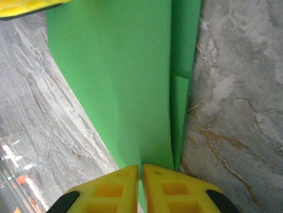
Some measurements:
Looking at this photo, what's the depth of the narrow folded strip at [180, 102]?
A: 37 millimetres B: 125 millimetres C: 68 millimetres D: 230 millimetres
Answer: C: 68 millimetres
What depth does the camera see the spot at pixel [124, 105] at?
A: 155 millimetres B: 85 millimetres C: 517 millimetres D: 283 millimetres
Answer: B: 85 millimetres
Does the spot at pixel [262, 200] appear closer to the camera than the spot at pixel [25, 92] in this picture?
A: No B: Yes
Answer: B: Yes
the camera and the spot at pixel [5, 76] more than 300 millimetres apart?
A: No B: Yes
Answer: A: No
